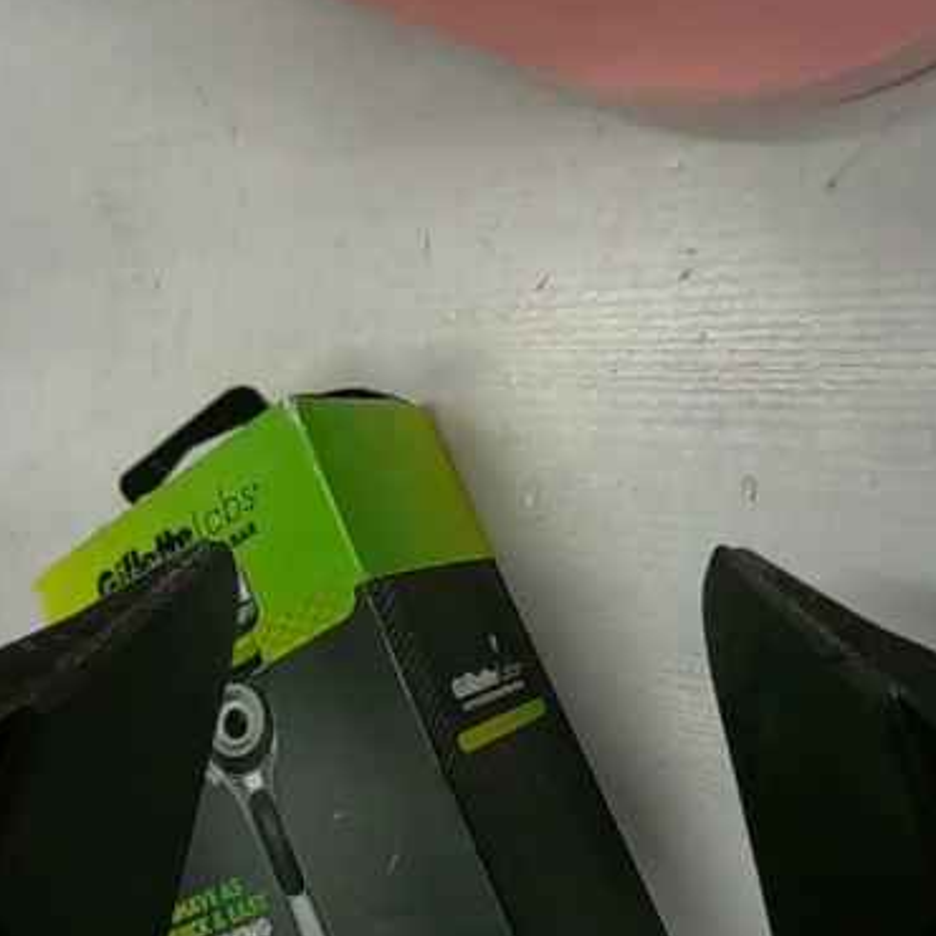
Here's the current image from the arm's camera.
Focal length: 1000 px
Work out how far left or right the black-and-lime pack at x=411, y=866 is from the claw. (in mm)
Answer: 9 millimetres left, roughly.
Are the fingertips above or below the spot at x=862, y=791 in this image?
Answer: The fingertips appear above the spot at x=862, y=791 in the image.
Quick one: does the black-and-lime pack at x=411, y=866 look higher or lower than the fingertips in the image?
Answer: The black-and-lime pack at x=411, y=866 is lower in the image.
